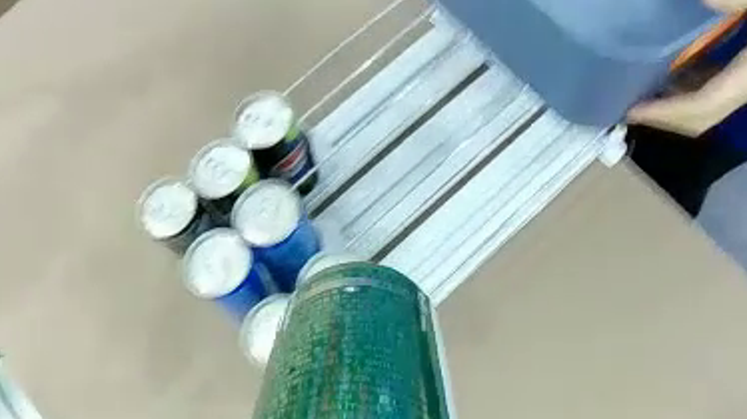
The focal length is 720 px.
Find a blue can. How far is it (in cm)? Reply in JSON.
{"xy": [270, 222], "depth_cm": 53.1}
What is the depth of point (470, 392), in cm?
61.2
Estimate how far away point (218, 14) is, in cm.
76.8
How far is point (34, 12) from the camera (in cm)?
82.6
